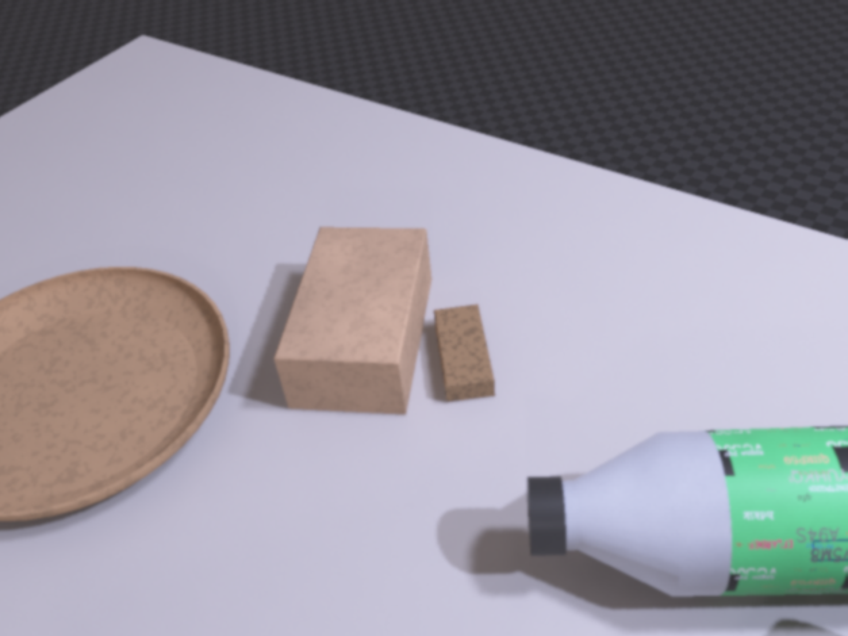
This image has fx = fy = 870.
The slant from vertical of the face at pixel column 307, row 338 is 90°.
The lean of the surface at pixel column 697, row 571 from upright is 14°.
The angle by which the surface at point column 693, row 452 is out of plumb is 79°.
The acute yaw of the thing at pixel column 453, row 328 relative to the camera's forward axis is 1°.
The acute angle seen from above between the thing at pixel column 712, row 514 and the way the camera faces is 84°.
